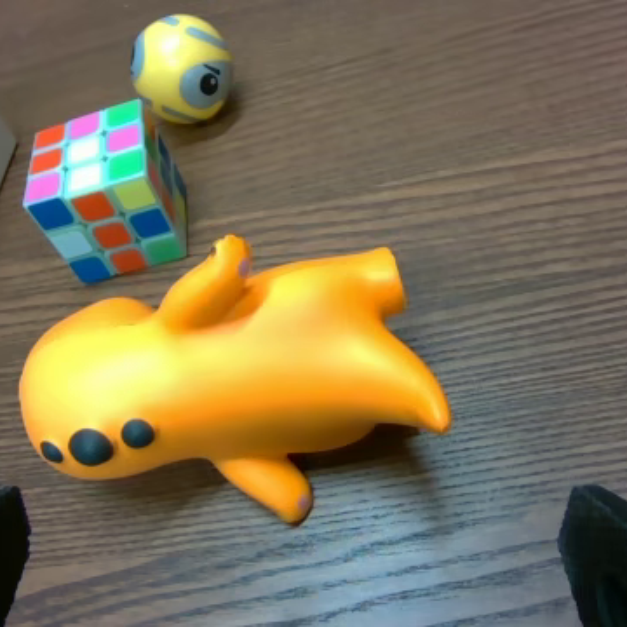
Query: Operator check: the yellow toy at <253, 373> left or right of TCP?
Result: left
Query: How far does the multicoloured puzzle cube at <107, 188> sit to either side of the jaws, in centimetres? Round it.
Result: left: 8 centimetres
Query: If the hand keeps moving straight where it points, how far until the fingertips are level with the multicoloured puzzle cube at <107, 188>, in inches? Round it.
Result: approx. 7 inches
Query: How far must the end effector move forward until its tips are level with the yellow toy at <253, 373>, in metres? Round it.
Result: approx. 0.08 metres
